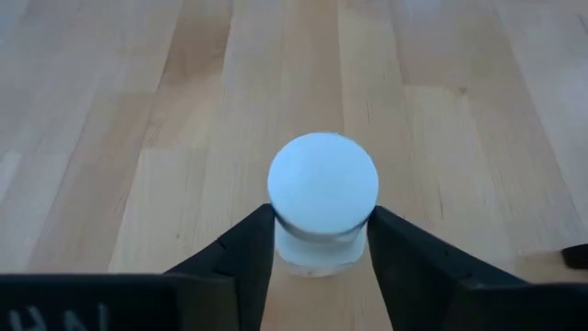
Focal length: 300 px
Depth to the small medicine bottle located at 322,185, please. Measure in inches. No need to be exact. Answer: 4
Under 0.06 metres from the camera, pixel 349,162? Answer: No.
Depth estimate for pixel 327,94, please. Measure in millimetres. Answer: 223
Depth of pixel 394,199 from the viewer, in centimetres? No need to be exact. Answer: 19
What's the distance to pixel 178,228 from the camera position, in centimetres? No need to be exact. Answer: 18
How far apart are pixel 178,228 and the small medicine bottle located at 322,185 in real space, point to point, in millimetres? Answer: 117
